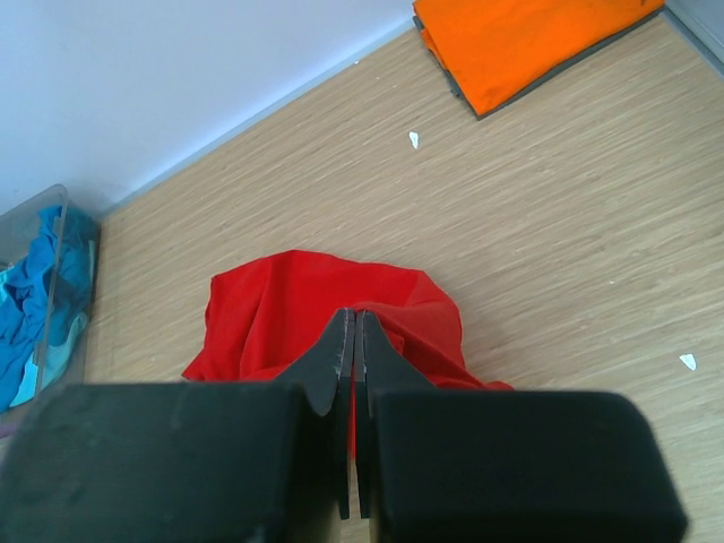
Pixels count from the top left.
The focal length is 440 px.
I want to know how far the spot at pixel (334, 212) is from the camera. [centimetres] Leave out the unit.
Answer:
58.7
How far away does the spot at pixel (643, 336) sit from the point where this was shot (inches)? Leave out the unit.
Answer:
15.4
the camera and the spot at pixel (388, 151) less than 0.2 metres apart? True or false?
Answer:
false
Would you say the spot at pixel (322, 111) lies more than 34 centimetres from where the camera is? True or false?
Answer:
true
